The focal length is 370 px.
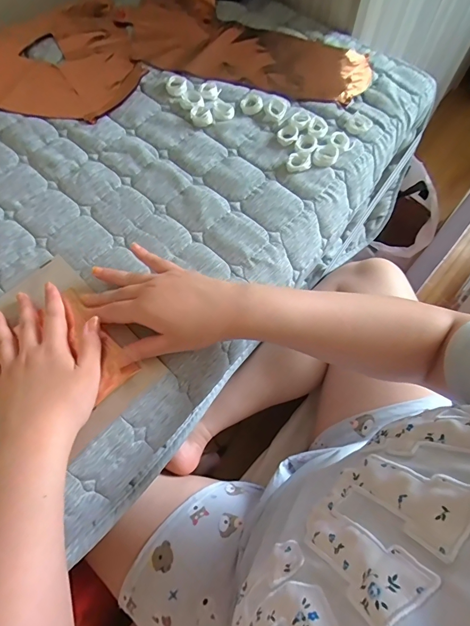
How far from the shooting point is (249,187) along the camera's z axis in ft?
1.543

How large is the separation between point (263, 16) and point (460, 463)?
0.668m

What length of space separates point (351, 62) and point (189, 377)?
522 millimetres

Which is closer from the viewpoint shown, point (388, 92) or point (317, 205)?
point (317, 205)

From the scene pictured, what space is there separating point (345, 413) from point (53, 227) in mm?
535

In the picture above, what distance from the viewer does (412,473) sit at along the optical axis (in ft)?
0.897

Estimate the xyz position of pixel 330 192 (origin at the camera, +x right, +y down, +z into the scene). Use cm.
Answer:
(12.2, -15.3, 47.4)

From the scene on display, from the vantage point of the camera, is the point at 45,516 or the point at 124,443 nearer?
the point at 45,516

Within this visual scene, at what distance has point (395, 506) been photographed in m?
0.263

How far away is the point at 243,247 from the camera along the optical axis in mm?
437

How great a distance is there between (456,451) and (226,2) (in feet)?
2.304

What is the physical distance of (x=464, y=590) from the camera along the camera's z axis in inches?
7.68

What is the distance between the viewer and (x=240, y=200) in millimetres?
468

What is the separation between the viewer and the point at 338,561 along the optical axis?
25.5cm

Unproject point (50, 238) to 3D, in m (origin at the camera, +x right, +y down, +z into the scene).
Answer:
(-0.221, -0.089, 0.449)

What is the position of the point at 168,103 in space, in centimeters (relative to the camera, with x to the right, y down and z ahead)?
(-9.5, -29.9, 53.4)

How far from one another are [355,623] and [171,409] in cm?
24.9

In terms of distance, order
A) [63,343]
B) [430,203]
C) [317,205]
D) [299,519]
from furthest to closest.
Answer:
[430,203], [317,205], [63,343], [299,519]

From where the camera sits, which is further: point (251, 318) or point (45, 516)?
point (251, 318)

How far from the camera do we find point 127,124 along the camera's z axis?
1.698 ft

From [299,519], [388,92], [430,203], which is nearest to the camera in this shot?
[299,519]

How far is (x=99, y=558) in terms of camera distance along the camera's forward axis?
538mm

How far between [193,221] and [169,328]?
15.9 cm
